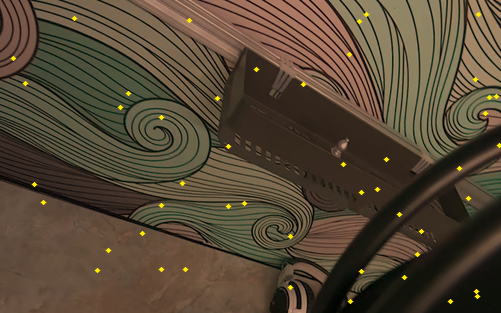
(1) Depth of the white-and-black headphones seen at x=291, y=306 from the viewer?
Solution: Roughly 62.5 centimetres
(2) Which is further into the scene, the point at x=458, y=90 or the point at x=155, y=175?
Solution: The point at x=155, y=175
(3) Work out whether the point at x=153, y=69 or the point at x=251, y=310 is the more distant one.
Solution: The point at x=251, y=310
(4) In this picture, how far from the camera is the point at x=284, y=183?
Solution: Roughly 66.9 centimetres
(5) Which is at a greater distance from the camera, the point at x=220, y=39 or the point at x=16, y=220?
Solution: The point at x=16, y=220
